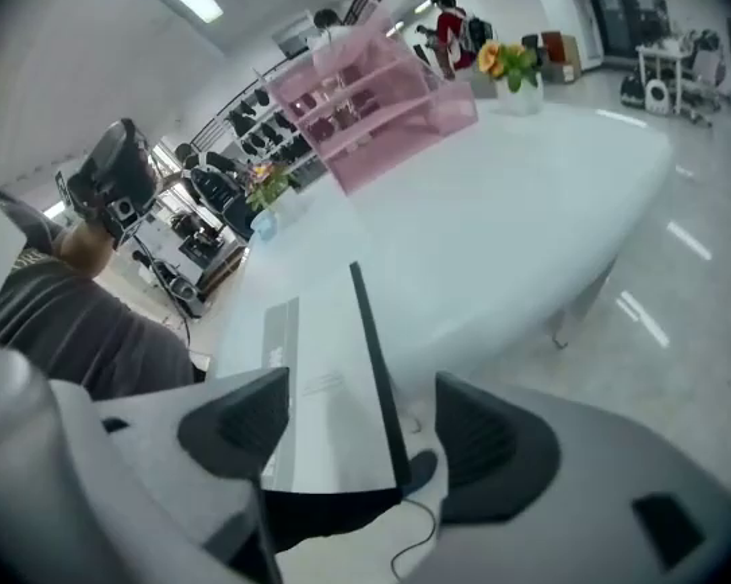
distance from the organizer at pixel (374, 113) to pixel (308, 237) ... 25.2 cm
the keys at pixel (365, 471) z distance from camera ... not in frame
